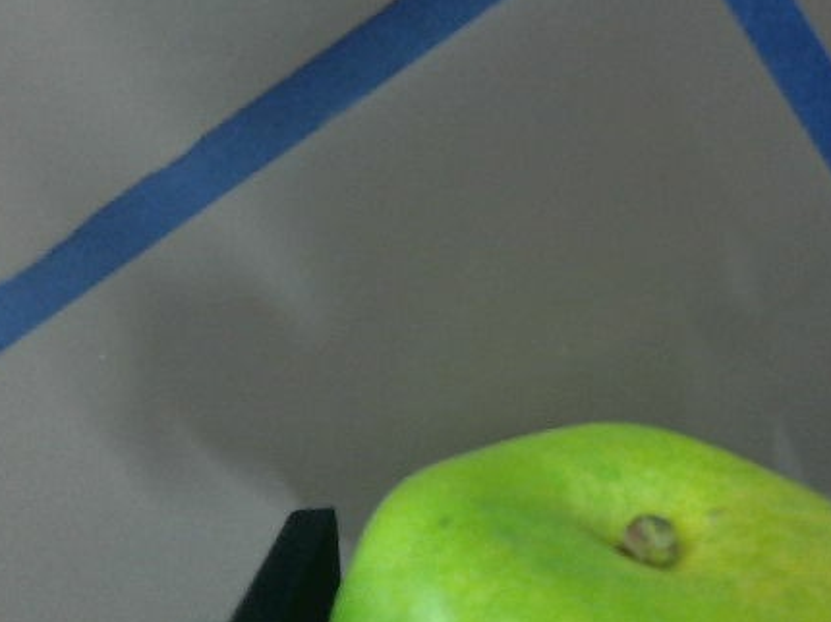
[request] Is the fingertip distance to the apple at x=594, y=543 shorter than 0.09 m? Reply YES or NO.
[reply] YES
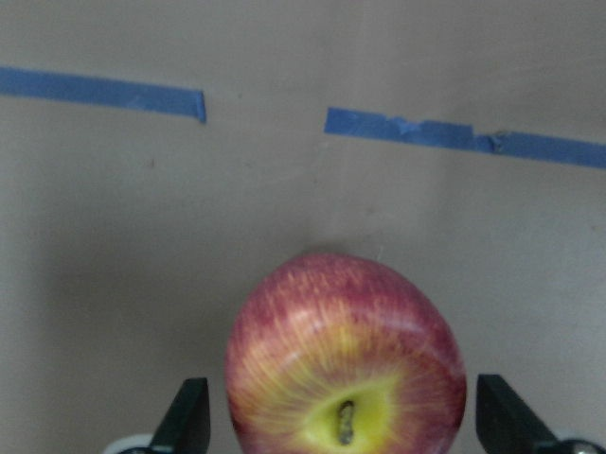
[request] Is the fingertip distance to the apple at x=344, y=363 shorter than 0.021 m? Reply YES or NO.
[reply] NO
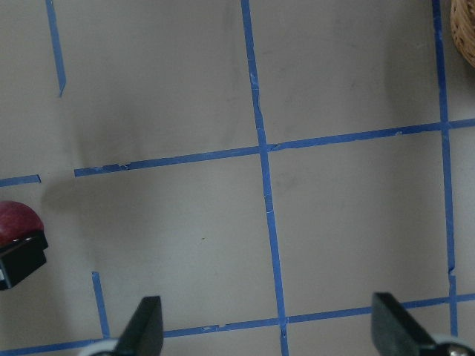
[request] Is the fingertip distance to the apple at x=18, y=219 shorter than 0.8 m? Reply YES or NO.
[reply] YES
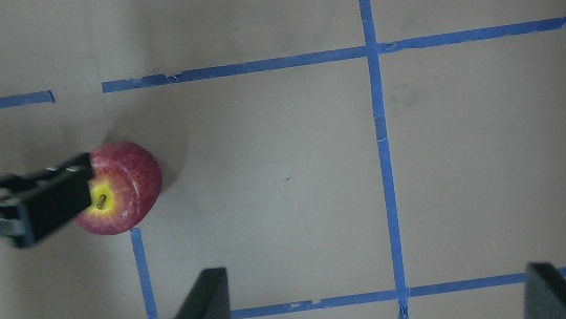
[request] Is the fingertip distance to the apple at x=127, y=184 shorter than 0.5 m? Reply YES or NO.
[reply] YES
